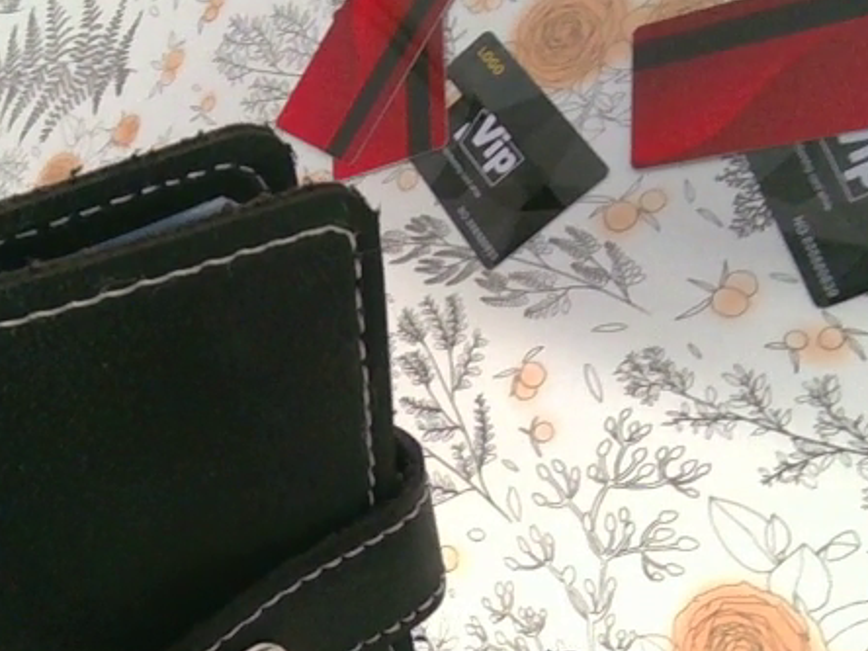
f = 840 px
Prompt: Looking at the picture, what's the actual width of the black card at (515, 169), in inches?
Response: Looks like 2.1 in.

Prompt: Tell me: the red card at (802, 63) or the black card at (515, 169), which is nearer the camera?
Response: The red card is nearer.

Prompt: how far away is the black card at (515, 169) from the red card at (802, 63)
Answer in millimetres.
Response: About 95 mm apart.

